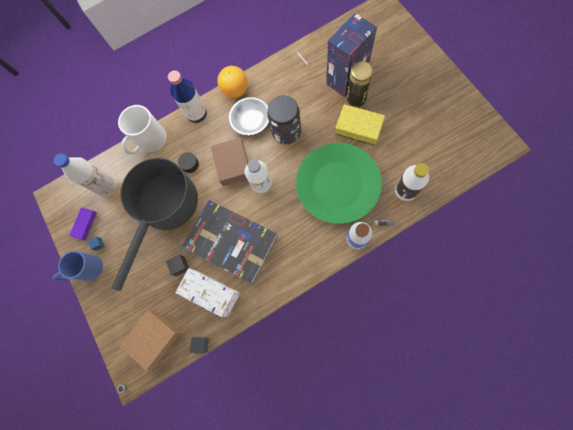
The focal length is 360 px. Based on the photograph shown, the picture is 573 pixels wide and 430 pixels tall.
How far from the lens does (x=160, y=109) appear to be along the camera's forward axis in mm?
1851

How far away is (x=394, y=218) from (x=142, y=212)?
66.7cm

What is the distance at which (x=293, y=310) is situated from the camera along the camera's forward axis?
1552mm

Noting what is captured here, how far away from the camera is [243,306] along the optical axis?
0.905m

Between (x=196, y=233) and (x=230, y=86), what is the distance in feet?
1.340

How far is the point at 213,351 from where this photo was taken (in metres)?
1.535

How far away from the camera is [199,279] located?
0.863 m

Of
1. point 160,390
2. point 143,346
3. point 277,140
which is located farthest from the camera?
point 160,390

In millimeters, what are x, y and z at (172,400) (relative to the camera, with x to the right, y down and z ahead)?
(-470, 765, 1499)

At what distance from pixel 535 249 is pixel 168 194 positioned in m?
1.489

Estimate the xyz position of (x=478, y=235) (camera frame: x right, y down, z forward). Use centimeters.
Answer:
(82.7, 8.7, 156.9)

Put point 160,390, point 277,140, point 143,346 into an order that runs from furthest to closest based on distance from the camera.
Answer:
point 160,390 > point 277,140 > point 143,346

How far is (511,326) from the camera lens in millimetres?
1468

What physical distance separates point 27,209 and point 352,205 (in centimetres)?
165.3

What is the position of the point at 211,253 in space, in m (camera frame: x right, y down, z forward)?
(-0.188, 0.098, 0.917)

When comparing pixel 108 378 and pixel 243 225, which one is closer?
pixel 243 225

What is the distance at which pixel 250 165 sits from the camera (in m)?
0.863

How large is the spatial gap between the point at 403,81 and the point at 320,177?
1.208 ft

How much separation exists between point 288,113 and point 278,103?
37 millimetres

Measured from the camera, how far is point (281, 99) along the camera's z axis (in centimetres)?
90.6

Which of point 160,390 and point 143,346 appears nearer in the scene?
point 143,346

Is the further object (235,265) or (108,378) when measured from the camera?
(108,378)

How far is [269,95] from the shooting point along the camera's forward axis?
104.9cm
